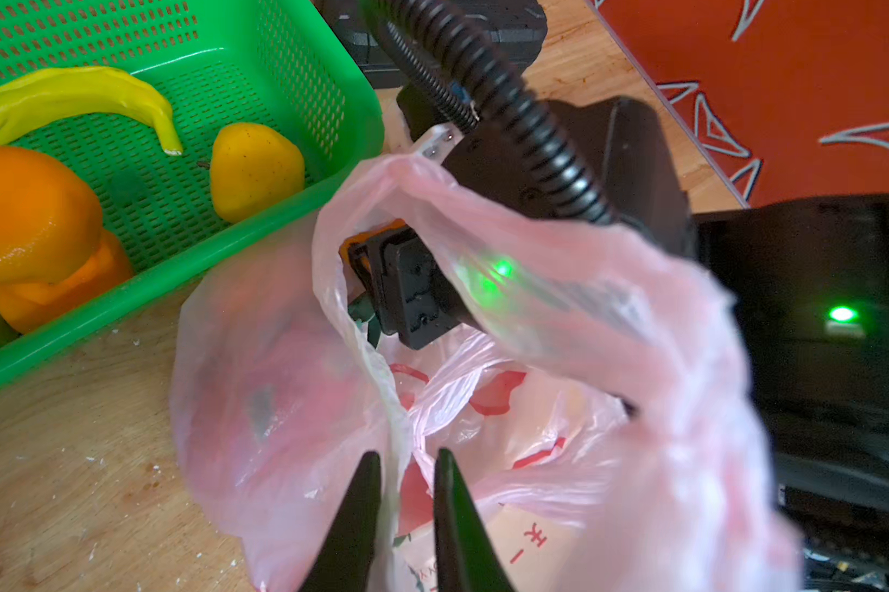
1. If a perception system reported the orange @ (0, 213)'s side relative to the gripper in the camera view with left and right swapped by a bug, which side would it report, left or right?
right
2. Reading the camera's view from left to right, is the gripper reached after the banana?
yes
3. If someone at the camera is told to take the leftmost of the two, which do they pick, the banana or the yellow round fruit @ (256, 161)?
the banana
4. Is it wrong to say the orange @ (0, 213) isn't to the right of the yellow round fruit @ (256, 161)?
no
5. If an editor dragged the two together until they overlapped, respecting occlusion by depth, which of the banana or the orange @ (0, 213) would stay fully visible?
the orange
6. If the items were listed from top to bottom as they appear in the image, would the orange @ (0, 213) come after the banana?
yes
